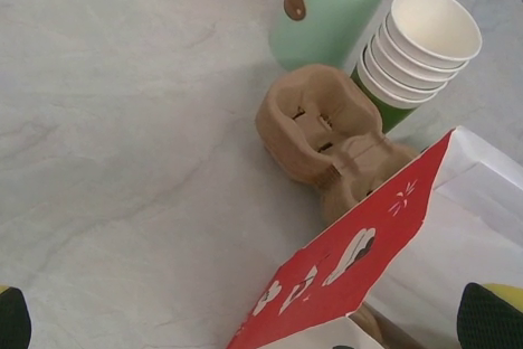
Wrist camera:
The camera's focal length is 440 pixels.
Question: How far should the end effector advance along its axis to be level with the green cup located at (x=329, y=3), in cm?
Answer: Approximately 41.0 cm.

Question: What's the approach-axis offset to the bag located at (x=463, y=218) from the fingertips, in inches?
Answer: Approx. 5.3 in.

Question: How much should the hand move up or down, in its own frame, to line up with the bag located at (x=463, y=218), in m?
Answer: In the gripper's own frame, the vertical correction needed to align with the bag located at (x=463, y=218) is 0.074 m down.

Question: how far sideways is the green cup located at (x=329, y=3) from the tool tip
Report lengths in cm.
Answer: For the green cup located at (x=329, y=3): 9.5 cm to the right.

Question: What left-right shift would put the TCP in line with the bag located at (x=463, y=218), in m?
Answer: 0.125 m to the right or so.

